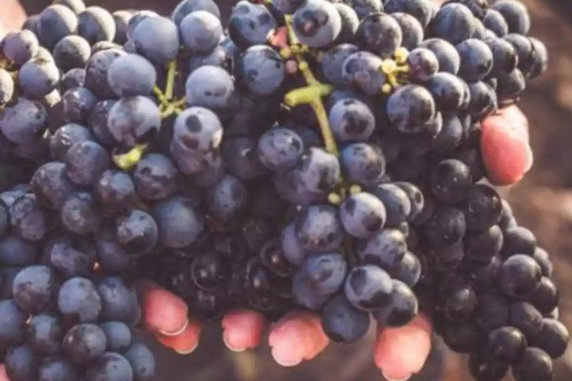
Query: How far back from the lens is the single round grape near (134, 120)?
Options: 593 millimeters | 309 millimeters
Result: 309 millimeters
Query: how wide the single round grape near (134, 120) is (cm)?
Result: 1.5 centimeters.
